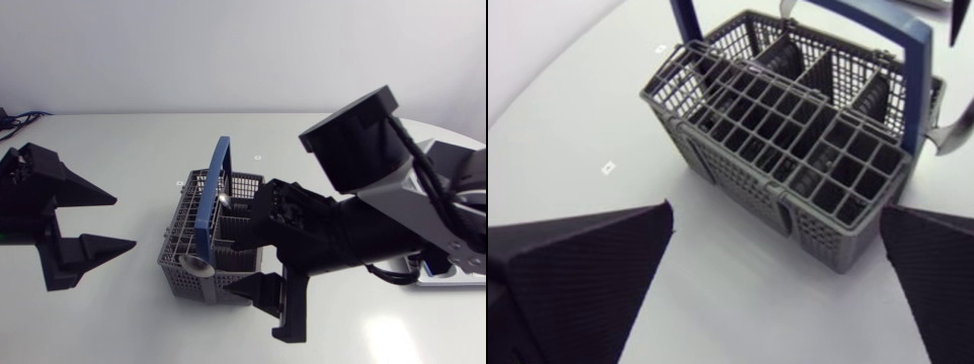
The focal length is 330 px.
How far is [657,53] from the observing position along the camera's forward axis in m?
0.516

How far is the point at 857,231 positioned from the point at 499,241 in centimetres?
17.9

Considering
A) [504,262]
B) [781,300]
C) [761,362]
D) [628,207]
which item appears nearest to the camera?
[504,262]

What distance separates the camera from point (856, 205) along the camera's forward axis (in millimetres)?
198

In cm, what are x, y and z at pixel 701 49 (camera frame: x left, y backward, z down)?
(2.9, -28.9, -12.1)

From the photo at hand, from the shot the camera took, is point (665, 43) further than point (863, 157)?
Yes

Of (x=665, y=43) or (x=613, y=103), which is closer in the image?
(x=613, y=103)

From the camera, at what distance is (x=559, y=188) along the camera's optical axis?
420 millimetres

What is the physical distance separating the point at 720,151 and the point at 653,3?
55.2cm

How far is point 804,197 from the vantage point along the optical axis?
0.687 ft

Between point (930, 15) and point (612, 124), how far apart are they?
0.522m

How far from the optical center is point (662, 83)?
0.287 m

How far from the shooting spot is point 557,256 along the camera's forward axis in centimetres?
5.8

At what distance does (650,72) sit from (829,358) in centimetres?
45.5

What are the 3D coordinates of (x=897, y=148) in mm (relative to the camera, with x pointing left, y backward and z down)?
(-105, -192, -19)

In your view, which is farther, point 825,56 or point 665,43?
point 665,43

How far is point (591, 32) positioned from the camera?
632 mm

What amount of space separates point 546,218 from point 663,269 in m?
0.197

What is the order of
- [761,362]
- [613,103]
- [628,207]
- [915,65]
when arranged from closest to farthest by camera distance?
[915,65] → [761,362] → [628,207] → [613,103]

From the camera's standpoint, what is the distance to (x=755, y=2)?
1.740 feet

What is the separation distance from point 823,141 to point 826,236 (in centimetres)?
6.5

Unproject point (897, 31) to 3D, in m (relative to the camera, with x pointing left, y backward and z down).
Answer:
(-0.078, -0.131, -0.069)

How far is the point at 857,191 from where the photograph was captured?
202 mm
